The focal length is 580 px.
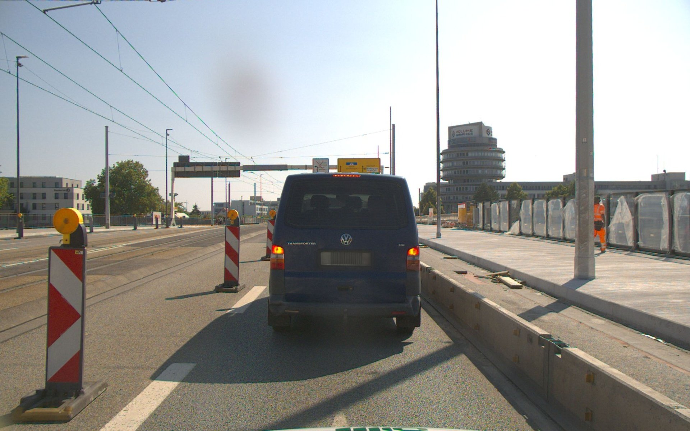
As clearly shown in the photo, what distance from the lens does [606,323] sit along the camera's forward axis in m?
8.77

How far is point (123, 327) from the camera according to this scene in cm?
751

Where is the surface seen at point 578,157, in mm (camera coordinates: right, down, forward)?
(4744, -1092, 12089)

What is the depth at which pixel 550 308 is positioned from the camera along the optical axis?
10.1m

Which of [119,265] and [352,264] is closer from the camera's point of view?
[352,264]

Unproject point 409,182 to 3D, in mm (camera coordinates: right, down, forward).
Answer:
(711, -341, 7003)

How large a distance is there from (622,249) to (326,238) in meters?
15.4

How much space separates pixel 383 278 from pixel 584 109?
7.70 meters

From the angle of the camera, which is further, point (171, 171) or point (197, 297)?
point (171, 171)

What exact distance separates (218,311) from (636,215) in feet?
49.6

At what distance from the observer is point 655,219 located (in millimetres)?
18045

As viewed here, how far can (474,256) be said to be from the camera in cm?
1892

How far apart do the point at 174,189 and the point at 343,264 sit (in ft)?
251

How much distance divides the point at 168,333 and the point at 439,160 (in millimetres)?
24370

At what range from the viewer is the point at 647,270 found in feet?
42.3

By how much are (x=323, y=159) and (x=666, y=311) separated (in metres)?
71.4

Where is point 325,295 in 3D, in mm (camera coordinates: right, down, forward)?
(-287, 902, 6622)

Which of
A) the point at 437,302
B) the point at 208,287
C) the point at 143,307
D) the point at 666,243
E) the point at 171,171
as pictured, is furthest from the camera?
the point at 171,171

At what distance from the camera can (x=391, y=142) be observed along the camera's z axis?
2268 inches

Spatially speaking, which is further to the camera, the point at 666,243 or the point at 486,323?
the point at 666,243

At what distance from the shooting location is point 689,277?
11762mm

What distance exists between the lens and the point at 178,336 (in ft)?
23.2

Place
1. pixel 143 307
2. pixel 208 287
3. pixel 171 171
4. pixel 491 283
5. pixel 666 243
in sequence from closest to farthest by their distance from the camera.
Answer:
1. pixel 143 307
2. pixel 208 287
3. pixel 491 283
4. pixel 666 243
5. pixel 171 171
